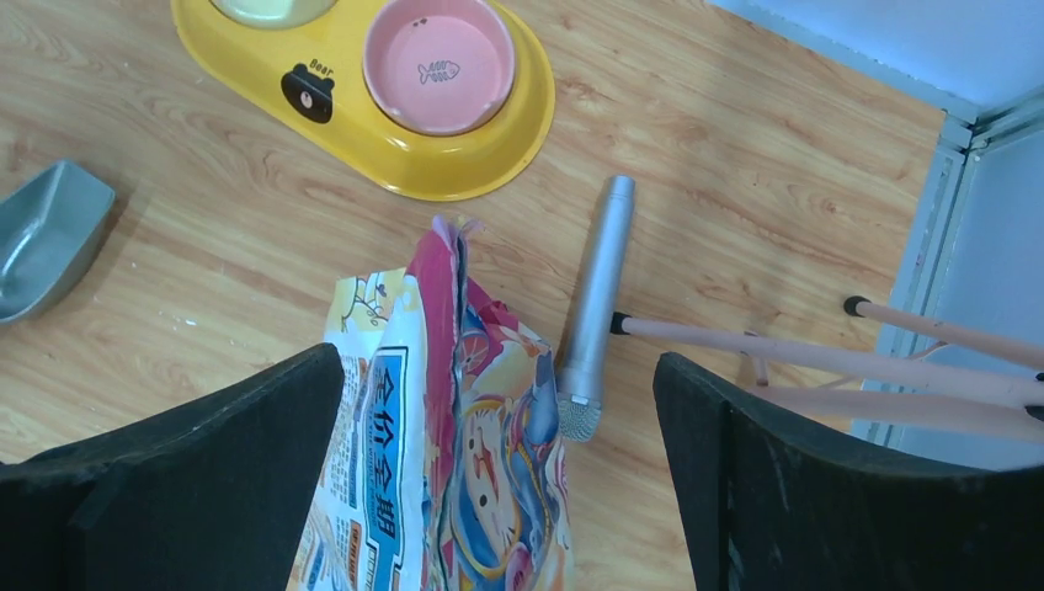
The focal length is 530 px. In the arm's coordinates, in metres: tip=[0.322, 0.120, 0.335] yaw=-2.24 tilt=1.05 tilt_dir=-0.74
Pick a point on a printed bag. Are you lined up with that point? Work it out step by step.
Printed bag: pixel (431, 445)
Spot straight below the gripper: (482, 367)
Offset right in the image ≈ -0.020 m
Offset up in the image ≈ -0.028 m
Image right, in the arm's axes = (cos(yaw), sin(yaw)) = (cos(-2.24), sin(-2.24)) = (-0.620, -0.784)
Image up, in the arm's axes = (-sin(yaw), cos(yaw)) = (0.784, -0.620)
Move = offset right × image right + offset up × image up = -0.020 × (-0.620, -0.784) + (-0.028) × (0.784, -0.620) = (-0.010, 0.033) m
New position = tip + move = (0.322, 0.120) + (-0.010, 0.033) = (0.312, 0.153) m
Length of the move = √((-0.010)² + 0.033²) = 0.034 m
Lined up (within 0.02 m)? 0.034 ≥ 0.02, so no
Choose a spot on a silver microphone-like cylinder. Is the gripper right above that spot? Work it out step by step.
Silver microphone-like cylinder: pixel (595, 302)
Spot straight below the gripper: (482, 367)
Offset right in the image ≈ 0.102 m
Offset up in the image ≈ 0.060 m
Image right, in the arm's axes = (cos(yaw), sin(yaw)) = (cos(-2.24), sin(-2.24)) = (-0.620, -0.784)
Image up, in the arm's axes = (-sin(yaw), cos(yaw)) = (0.784, -0.620)
Move = offset right × image right + offset up × image up = 0.102 × (-0.620, -0.784) + 0.060 × (0.784, -0.620) = (-0.016, -0.117) m
New position = tip + move = (0.322, 0.120) + (-0.016, -0.117) = (0.306, 0.003) m
Length of the move = √((-0.016)² + (-0.117)²) = 0.118 m
Lined up (within 0.02 m)? 0.118 ≥ 0.02, so no
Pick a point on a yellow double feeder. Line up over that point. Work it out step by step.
Yellow double feeder: pixel (406, 166)
Spot straight below the gripper: (482, 367)
Offset right in the image ≈ -0.058 m
Offset up in the image ≈ 0.177 m
Image right, in the arm's axes = (cos(yaw), sin(yaw)) = (cos(-2.24), sin(-2.24)) = (-0.620, -0.784)
Image up, in the arm's axes = (-sin(yaw), cos(yaw)) = (0.784, -0.620)
Move = offset right × image right + offset up × image up = -0.058 × (-0.620, -0.784) + 0.177 × (0.784, -0.620) = (0.175, -0.064) m
New position = tip + move = (0.322, 0.120) + (0.175, -0.064) = (0.497, 0.056) m
Length of the move = √(0.175² + (-0.064)²) = 0.186 m
Lined up to begin with (within 0.02 m)? 0.186 ≥ 0.02, so no
